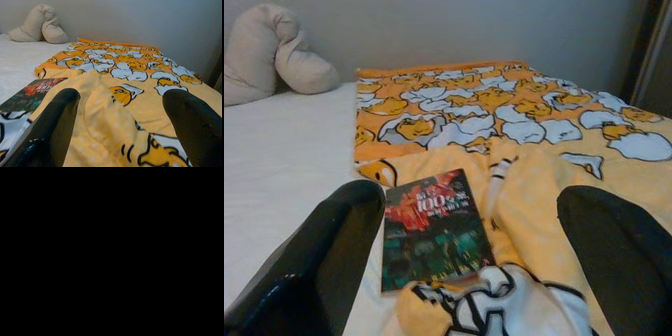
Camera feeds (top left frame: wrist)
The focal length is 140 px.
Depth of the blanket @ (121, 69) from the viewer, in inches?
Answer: ~28.9 inches
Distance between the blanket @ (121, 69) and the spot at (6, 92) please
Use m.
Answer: ~0.490 meters
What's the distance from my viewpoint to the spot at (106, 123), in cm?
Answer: ~29.7 centimeters
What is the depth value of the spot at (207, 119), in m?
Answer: ~0.065 meters
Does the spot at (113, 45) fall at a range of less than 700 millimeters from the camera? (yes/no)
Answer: No
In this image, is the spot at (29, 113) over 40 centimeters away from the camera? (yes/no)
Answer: No
